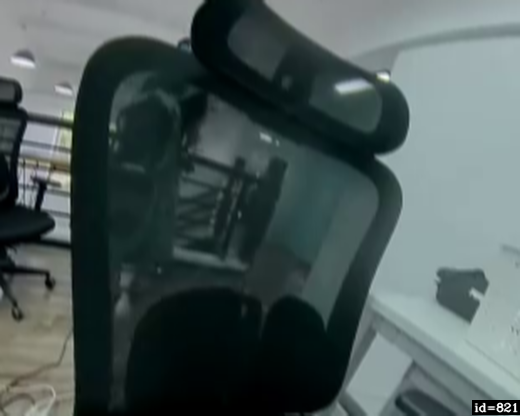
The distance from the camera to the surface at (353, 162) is 42.1 cm.
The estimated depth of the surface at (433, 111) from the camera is 120.2 cm.
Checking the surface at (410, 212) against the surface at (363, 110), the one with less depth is the surface at (363, 110).
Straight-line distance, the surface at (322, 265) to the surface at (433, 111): 130.3 cm.
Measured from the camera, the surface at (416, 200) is 112.1 cm away.
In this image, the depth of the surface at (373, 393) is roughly 99.7 cm.
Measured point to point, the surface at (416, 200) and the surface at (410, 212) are 6.7 cm apart.
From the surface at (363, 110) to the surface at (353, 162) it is 8.5 cm.
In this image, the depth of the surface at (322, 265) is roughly 39.4 cm.
